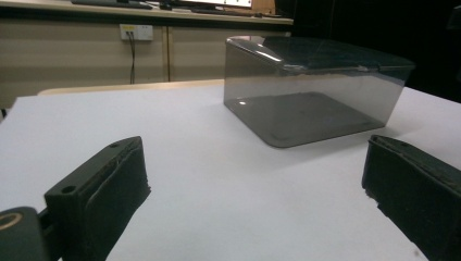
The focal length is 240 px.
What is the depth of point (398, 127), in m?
0.373
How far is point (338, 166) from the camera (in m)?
0.265
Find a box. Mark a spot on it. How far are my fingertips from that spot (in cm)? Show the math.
Where the fingertips would meet: at (251, 146), depth ≈ 11.4 cm
Box: at (310, 95), depth ≈ 26.2 cm
Forward = object depth - fingertip depth = 26.2 - 11.4 = 14.8 cm
Right of the fingertips ≈ 7.9 cm
Down from the fingertips ≈ -4.7 cm
Distance = √(forward² + right² + down²) = √(14.8² + 7.9² + (-4.7)²) = 17.4 cm
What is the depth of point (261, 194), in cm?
21.7
